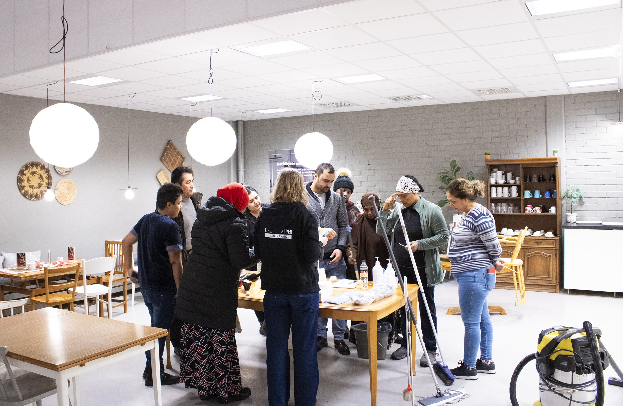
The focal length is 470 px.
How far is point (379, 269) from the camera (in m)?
3.736
